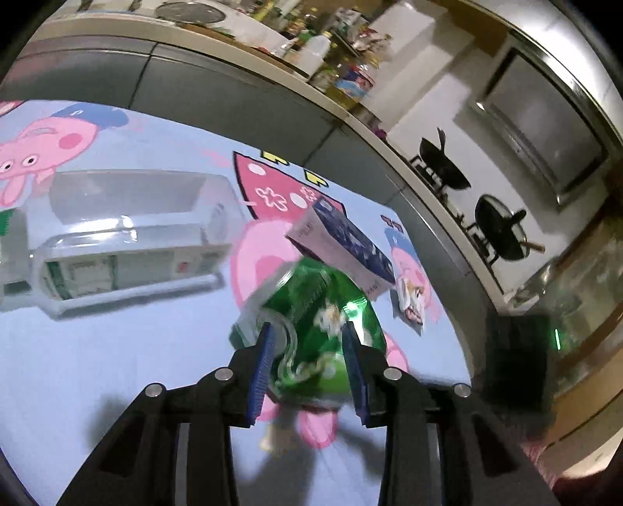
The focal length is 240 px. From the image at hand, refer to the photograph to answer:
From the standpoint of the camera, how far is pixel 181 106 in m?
0.431

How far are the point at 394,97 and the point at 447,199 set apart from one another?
66.2cm

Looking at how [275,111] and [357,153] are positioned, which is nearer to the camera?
[275,111]

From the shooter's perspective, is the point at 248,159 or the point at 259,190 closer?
the point at 259,190

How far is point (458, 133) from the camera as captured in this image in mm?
968

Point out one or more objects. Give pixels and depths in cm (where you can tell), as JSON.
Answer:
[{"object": "crushed green can", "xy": [322, 311], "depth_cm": 13.2}, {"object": "small snack wrapper", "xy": [409, 299], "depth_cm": 32.2}, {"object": "light blue cartoon tablecloth", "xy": [97, 350]}, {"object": "clear plastic bottle", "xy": [124, 233]}]

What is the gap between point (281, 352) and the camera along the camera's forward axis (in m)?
0.129

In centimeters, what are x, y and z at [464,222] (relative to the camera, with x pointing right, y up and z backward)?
(82.3, 23.5, -104.5)

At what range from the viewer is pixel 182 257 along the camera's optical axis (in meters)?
0.118

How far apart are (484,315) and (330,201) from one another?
68.5 centimetres

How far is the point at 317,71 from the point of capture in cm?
81.5

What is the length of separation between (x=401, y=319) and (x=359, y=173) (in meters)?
0.688

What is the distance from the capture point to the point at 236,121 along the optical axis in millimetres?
587

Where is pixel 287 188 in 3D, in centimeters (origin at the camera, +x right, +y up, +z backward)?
(-2.8, 11.0, -32.1)

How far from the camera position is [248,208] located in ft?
0.801

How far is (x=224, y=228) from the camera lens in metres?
0.134

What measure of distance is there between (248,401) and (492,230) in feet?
3.178

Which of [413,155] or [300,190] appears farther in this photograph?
[413,155]
